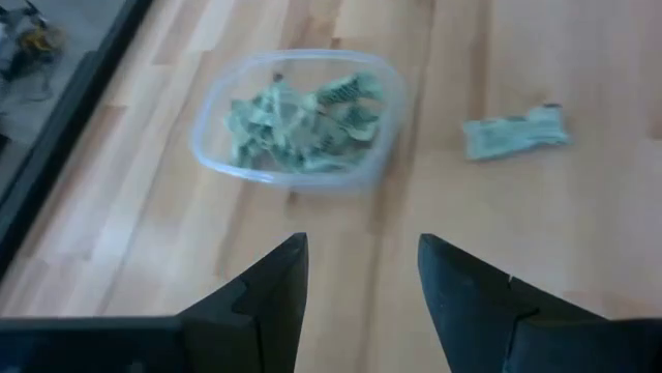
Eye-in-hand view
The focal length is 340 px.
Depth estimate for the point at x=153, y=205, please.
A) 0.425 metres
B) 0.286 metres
B
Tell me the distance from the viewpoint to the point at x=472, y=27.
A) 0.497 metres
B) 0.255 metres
B
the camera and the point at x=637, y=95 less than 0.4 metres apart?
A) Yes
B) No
A
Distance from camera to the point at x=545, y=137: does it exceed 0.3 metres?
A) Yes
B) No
B
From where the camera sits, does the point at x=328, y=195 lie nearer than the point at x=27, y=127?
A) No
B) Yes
B
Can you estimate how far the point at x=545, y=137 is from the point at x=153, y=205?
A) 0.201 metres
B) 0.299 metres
B
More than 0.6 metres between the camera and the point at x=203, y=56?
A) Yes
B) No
B
